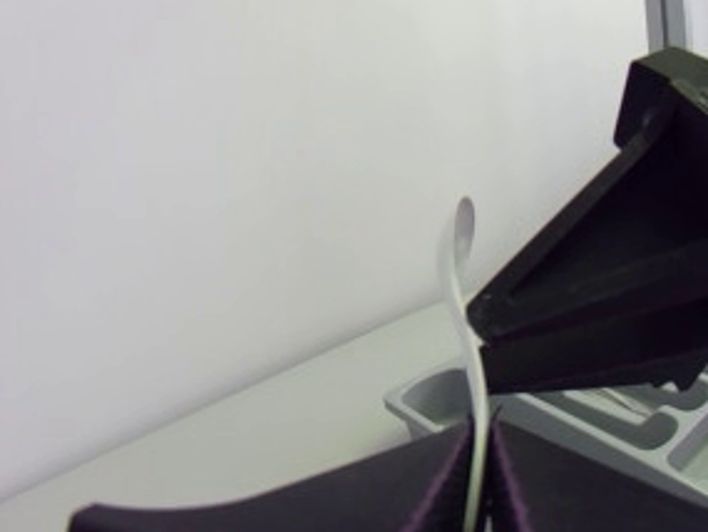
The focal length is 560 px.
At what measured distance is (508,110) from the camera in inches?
34.70

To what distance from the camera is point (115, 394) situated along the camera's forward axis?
629 millimetres

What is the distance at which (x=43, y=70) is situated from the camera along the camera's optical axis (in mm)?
526

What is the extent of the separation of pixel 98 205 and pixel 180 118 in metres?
0.135

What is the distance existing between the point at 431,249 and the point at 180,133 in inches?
16.18

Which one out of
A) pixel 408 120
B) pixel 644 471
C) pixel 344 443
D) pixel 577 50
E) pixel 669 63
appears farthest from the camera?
pixel 577 50

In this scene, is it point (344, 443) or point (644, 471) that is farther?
point (344, 443)

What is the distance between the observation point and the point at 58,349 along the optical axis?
1.918 ft

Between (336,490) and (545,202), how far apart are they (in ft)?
3.189

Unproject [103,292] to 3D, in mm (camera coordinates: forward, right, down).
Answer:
(608, -294, 27)

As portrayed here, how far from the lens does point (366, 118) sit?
75.0 cm

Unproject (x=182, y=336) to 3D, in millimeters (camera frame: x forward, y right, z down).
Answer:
(666, -213, 83)

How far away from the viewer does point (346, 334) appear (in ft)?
2.597

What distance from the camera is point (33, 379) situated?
0.571 meters

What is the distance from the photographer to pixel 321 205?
2.423 ft

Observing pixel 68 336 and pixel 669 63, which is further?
pixel 68 336

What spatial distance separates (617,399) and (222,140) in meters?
0.527
